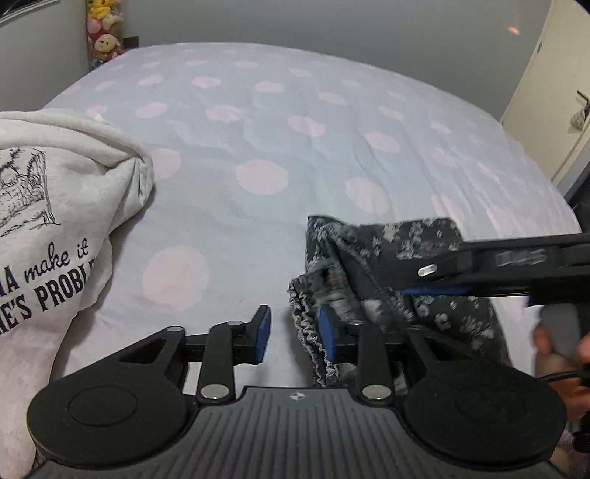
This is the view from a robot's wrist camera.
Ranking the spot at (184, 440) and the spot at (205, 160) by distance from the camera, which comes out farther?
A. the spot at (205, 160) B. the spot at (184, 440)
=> A
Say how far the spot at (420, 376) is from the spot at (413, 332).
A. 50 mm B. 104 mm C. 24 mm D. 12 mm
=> C
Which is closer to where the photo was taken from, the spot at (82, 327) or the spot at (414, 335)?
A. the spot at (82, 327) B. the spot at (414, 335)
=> B
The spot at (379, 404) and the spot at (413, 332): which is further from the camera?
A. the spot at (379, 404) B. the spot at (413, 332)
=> B
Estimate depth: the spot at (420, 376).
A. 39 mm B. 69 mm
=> B
